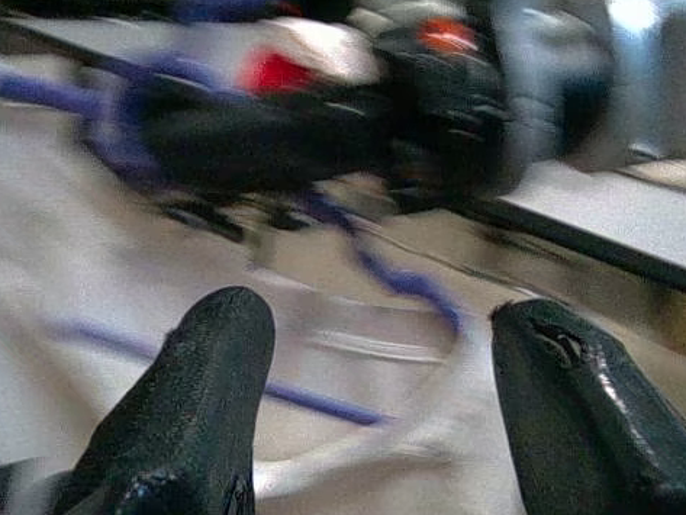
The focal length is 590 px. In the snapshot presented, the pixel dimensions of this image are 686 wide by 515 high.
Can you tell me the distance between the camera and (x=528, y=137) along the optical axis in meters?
0.17

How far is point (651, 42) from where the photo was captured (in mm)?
187

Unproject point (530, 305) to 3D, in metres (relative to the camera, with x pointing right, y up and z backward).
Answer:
(0.027, -0.007, -0.086)

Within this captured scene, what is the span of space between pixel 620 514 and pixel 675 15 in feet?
0.58

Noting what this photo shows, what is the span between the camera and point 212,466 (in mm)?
65

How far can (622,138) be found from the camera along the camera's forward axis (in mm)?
193

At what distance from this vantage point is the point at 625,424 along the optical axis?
6.5cm

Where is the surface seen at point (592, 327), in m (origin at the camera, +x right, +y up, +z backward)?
(0.034, -0.009, -0.081)

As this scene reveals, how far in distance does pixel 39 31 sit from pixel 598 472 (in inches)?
37.48

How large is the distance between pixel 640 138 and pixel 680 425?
0.15 metres

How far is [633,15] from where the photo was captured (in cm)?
18.5

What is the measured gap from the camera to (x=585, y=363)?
7.4cm

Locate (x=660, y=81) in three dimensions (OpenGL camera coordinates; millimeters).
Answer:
(101, 56, -190)

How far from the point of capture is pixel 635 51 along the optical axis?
0.616 feet

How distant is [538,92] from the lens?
0.17 meters

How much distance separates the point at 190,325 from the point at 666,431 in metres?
0.06
